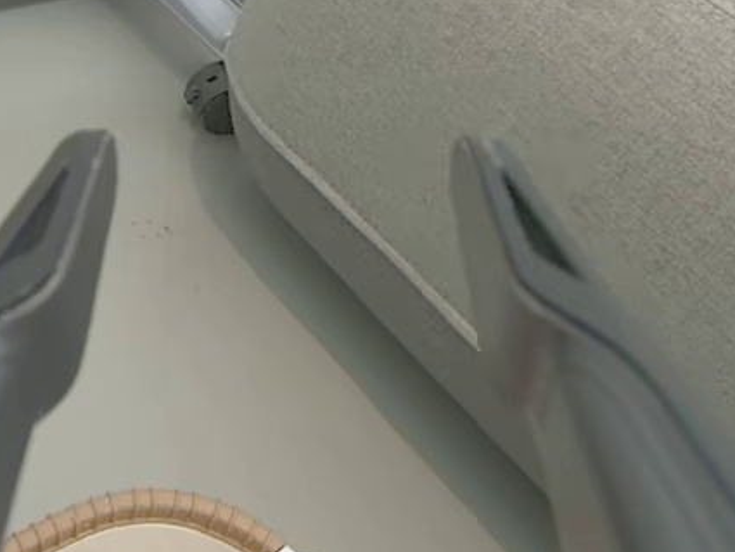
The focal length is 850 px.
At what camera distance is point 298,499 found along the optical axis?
52.2 cm

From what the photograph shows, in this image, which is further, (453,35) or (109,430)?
(109,430)

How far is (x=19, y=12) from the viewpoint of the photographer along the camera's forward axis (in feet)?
2.194

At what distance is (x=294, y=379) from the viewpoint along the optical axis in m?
0.572

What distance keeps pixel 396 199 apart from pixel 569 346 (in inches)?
16.10

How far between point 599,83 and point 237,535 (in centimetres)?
25.1

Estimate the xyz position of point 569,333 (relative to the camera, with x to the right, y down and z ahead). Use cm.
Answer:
(1.9, 0.5, 8.4)

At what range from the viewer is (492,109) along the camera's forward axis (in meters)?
0.430

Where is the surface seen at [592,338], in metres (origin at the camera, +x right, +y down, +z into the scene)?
(0.020, 0.005, 0.083)

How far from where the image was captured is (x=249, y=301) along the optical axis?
59.3 centimetres

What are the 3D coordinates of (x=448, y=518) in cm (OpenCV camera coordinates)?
(4.8, 14.4, 55.9)

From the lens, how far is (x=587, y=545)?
3.08 inches

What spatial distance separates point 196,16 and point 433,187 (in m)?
0.314

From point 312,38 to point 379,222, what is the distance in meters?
0.115

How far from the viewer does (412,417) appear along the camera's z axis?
59.3cm

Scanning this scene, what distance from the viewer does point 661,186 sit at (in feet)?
1.303

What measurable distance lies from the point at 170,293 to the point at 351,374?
134 mm

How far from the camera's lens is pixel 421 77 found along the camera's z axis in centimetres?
44.6

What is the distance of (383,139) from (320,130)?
0.047 m
